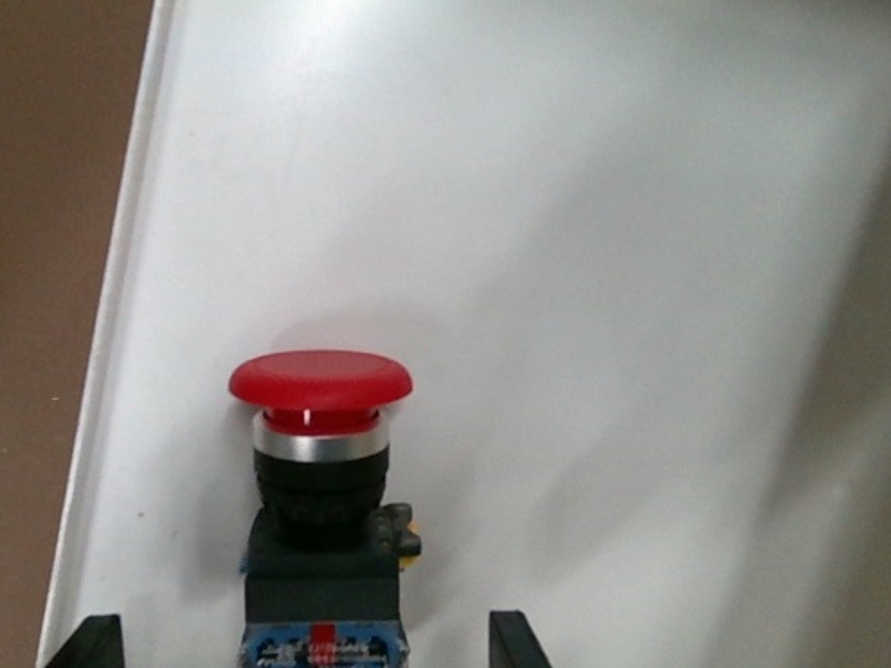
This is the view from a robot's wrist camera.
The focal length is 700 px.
Q1. What is the two-direction offset between the gripper axis and the red cap?
A1. right: 0.002 m / up: 0.058 m

